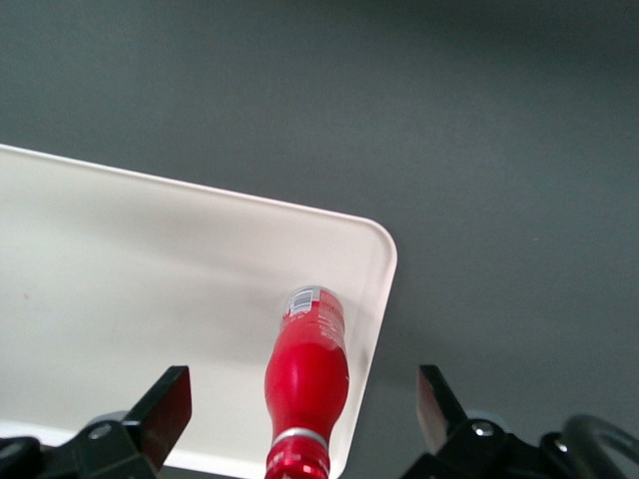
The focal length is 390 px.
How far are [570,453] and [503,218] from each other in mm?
252

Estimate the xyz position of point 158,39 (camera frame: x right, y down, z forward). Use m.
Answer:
(-0.121, -0.146, 0.278)

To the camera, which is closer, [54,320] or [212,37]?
[212,37]

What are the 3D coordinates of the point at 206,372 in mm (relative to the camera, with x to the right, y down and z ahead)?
(-103, 116, 334)

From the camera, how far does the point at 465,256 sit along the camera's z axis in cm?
31.7

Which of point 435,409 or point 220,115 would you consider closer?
point 435,409

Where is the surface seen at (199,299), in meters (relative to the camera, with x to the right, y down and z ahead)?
(-0.104, 0.050, 0.320)

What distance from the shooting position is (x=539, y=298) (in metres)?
0.326

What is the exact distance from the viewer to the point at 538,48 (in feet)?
0.926

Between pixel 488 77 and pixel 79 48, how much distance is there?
0.303m

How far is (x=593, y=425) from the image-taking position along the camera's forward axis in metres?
0.349

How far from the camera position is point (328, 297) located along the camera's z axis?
0.308 metres

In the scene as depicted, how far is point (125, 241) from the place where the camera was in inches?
12.17

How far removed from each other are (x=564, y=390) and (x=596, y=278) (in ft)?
0.350

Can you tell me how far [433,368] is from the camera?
0.129 meters

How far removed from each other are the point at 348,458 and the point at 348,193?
0.247 meters

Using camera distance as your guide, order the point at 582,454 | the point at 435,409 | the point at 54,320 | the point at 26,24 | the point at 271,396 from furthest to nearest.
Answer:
the point at 54,320, the point at 26,24, the point at 271,396, the point at 435,409, the point at 582,454

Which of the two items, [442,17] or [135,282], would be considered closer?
[442,17]

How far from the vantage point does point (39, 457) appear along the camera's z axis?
0.093 metres

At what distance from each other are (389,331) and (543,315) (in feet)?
0.438

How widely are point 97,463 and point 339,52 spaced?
0.280 m

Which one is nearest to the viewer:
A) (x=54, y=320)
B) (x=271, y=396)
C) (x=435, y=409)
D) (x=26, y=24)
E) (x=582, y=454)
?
(x=582, y=454)

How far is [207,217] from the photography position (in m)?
0.306
